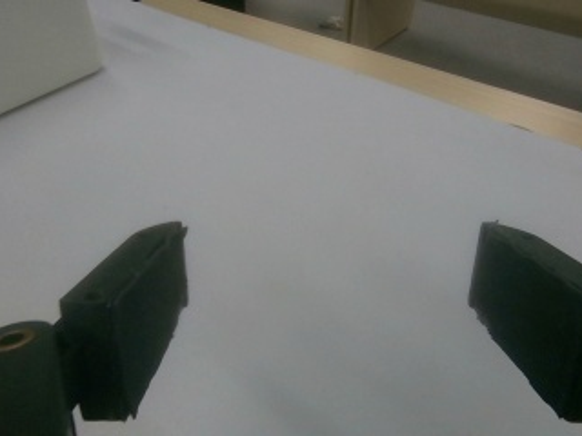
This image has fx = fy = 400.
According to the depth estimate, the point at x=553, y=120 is 34.6 cm from the camera.
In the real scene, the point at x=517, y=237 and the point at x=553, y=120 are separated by 33.2 cm, point to point.
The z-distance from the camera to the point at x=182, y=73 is 38.4 cm.
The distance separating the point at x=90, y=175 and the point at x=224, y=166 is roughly 9.6 cm.
